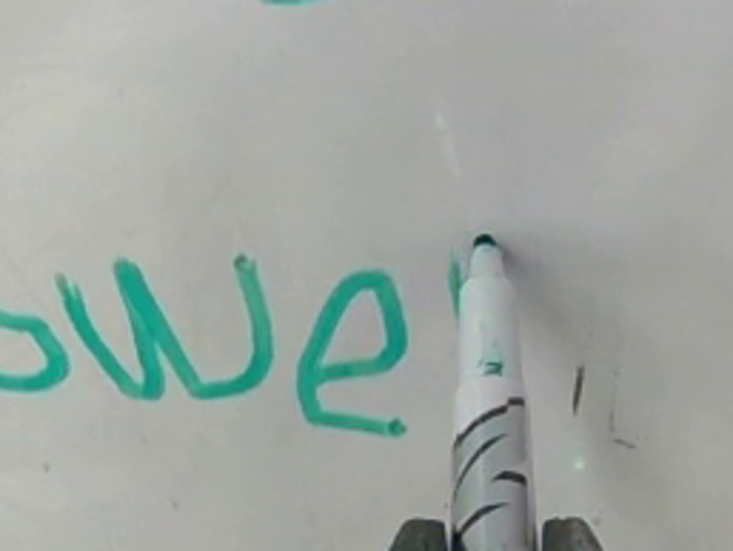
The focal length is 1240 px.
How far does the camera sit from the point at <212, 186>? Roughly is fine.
~7 inches.
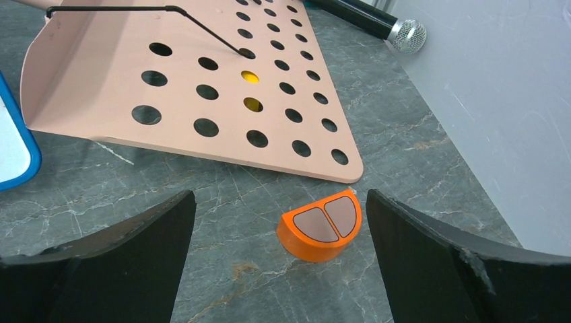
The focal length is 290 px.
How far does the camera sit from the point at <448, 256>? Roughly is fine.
~3 inches.
